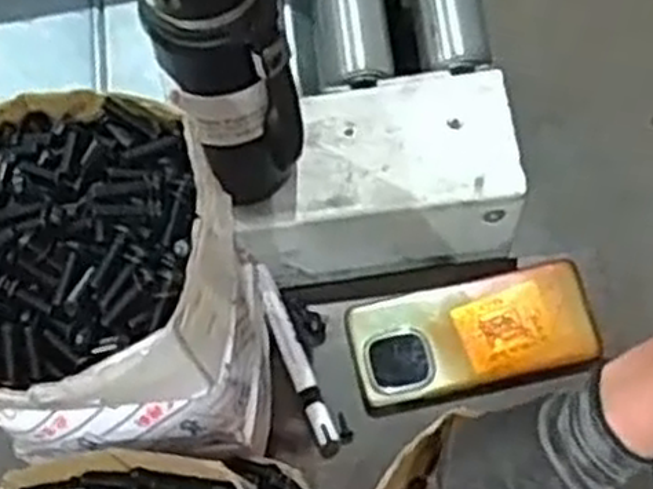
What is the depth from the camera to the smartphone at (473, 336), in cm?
68.3
